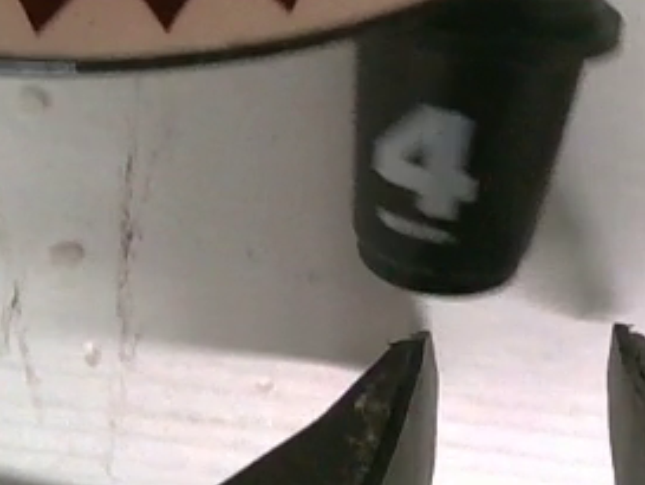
[request] what is distance of the surface at (22, 367) to the camera
(in cm)
[reply] 14.4 cm
[request] Camera-to-surface at (74, 195) range? (in cm)
[reply] 13.5 cm
[request] If I'm looking through this camera, how far away is the surface at (230, 105)? (in cm)
[reply] 13.1 cm
[request] Need depth of the surface at (296, 304) from the camera. (in cm)
[reply] 14.2 cm
[request] Tell me the distance between the surface at (105, 346) and the surface at (230, 105). (in cm)
[reply] 4.1 cm
[request] the depth at the surface at (83, 401)? (in cm)
[reply] 14.6 cm
